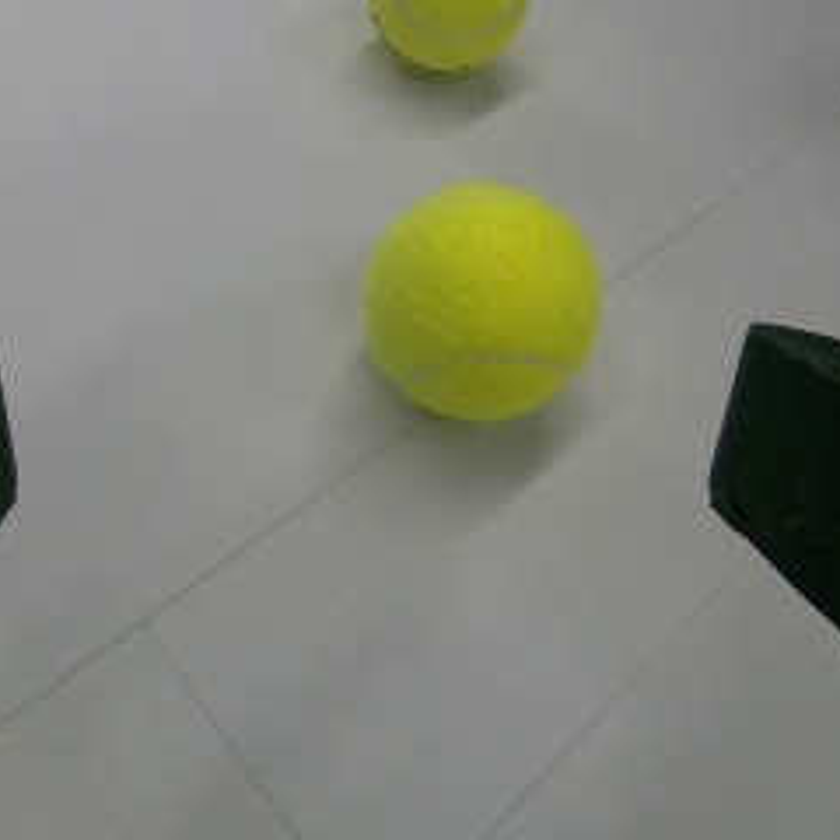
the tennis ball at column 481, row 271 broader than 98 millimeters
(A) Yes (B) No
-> B
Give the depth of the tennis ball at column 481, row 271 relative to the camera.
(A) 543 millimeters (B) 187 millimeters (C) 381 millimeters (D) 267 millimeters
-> B
